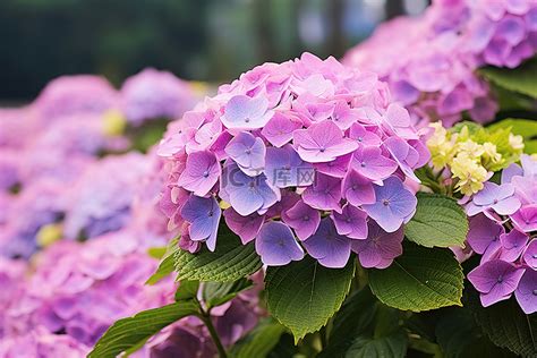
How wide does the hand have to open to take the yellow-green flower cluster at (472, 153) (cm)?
Around 6.1 centimeters, I'd say.
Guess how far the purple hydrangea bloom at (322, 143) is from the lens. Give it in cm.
I'd estimate 82.1 centimeters.
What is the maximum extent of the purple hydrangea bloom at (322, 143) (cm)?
3.9 centimeters or so.
